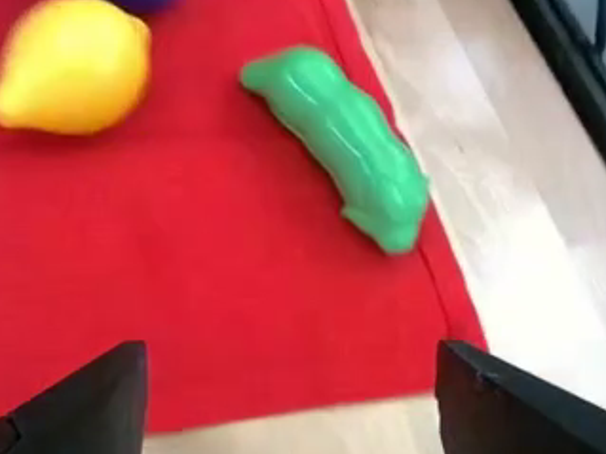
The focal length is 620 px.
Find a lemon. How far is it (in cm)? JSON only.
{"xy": [67, 92], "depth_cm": 19.1}
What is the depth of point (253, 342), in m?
0.18
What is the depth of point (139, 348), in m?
0.10
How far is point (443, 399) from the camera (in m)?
0.09
